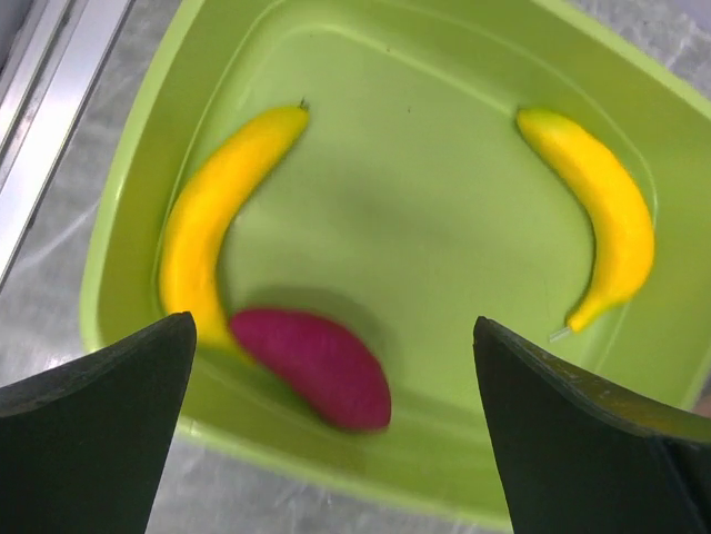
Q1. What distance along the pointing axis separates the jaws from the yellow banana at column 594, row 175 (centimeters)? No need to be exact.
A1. approx. 17 centimeters

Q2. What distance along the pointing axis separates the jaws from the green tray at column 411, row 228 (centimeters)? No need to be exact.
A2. approx. 15 centimeters

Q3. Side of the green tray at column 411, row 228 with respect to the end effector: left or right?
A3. right

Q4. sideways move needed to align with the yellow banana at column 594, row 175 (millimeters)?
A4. 165 millimeters to the right

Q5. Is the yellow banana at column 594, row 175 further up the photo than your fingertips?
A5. yes

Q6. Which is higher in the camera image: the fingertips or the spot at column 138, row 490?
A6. the fingertips

